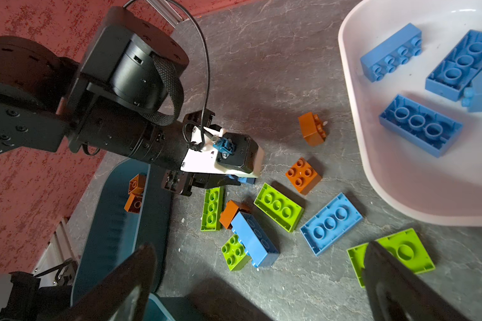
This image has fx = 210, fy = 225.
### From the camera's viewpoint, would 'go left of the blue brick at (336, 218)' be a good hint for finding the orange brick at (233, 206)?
yes

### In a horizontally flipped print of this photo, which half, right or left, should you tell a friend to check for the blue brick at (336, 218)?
left

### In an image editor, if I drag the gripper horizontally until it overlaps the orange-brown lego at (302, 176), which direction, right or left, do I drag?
right

